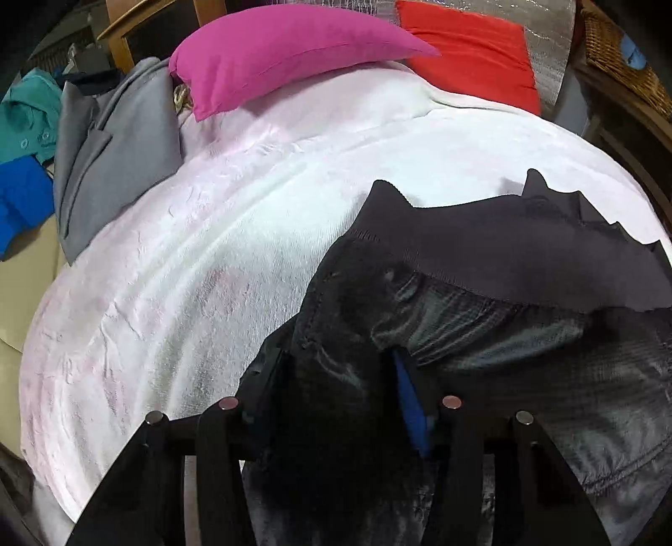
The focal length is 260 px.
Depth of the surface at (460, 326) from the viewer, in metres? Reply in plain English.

I'd estimate 0.129 m.

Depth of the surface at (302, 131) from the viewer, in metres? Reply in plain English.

I'd estimate 0.300 m.

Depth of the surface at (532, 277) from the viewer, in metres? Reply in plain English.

I'd estimate 0.137 m.

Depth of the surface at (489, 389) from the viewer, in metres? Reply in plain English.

I'd estimate 0.112 m.

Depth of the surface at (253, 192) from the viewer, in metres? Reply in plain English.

I'd estimate 0.221 m.

